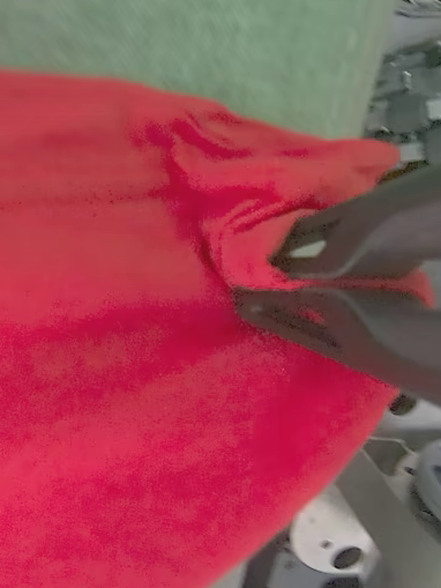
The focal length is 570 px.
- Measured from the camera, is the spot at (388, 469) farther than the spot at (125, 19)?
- yes
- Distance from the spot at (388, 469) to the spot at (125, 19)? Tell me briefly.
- About 380 mm.
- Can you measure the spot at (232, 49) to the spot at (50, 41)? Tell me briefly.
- It comes to 39 mm.
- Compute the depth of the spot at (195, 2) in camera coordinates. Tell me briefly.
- Looks like 106 mm.
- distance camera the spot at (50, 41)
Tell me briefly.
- 90 mm.
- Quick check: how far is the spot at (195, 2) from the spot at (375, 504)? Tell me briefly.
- It's about 374 mm.
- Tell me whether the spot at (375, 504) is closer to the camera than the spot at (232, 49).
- no
